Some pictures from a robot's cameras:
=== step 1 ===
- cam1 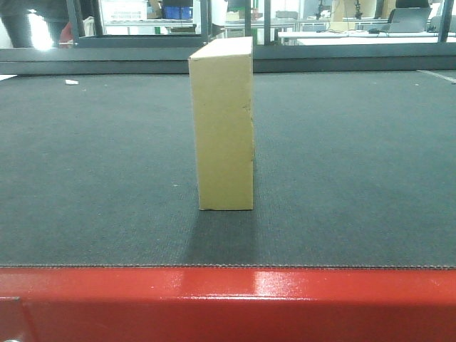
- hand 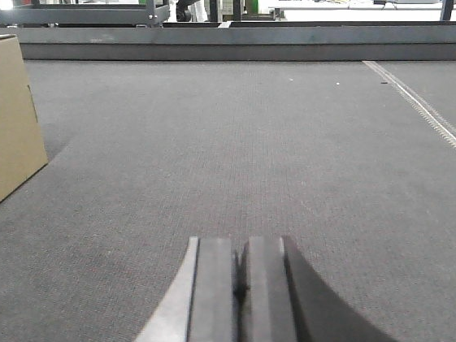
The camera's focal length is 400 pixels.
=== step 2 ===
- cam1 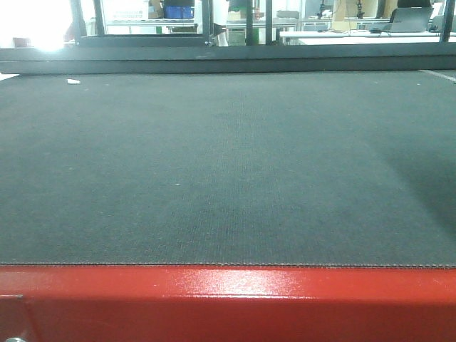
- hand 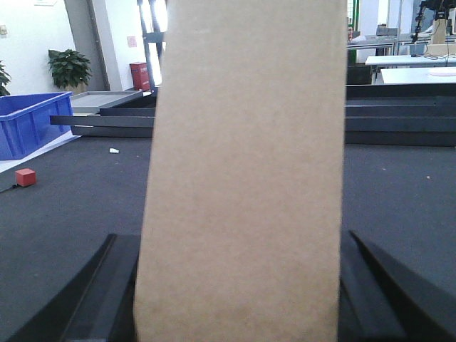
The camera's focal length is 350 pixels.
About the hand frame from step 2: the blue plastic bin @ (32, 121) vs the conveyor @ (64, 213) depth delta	42.4 centimeters
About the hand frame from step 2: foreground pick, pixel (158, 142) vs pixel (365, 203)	pixel (158, 142)
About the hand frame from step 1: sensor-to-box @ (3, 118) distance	42.2 centimeters
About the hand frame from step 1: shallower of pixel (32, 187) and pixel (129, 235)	pixel (129, 235)
